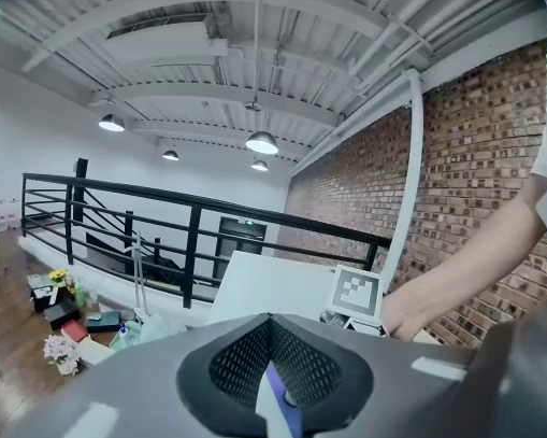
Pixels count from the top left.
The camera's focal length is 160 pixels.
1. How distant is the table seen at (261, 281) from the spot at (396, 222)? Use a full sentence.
The Euclidean distance from the spot at (396, 222) to the table seen at (261, 281) measures 4.4ft.
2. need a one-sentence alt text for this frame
Wide-angle wrist view of a gripper in a loft-like room with a black railing, hanging lamps and a person's arm reaching in from the right.
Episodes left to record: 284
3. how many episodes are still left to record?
There are 284 episodes left to record.
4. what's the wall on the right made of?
Brick
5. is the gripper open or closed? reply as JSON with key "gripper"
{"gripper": "open"}
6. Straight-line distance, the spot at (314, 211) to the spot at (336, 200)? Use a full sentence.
The straight-line distance between the spot at (314, 211) and the spot at (336, 200) is 2.9ft.
